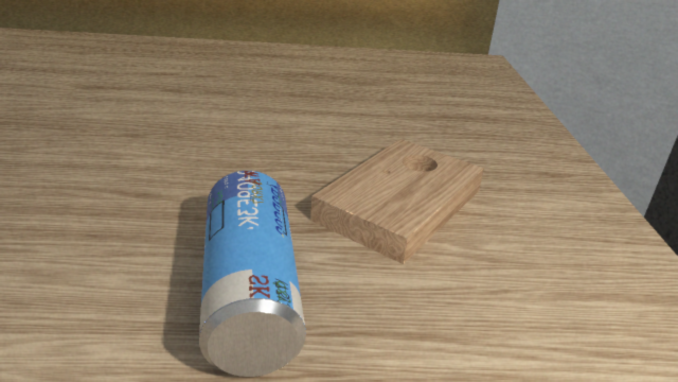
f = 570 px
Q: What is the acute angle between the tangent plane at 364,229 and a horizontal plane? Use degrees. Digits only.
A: 90
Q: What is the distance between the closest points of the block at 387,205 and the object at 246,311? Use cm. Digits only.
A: 2.6
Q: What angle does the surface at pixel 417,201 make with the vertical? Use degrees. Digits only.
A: 90
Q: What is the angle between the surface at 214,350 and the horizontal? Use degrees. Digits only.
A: 89
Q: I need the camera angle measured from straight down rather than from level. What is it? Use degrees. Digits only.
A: 59
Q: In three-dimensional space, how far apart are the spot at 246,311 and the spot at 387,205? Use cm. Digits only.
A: 16.7
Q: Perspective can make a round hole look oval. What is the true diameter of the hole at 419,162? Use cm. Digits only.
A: 2.9
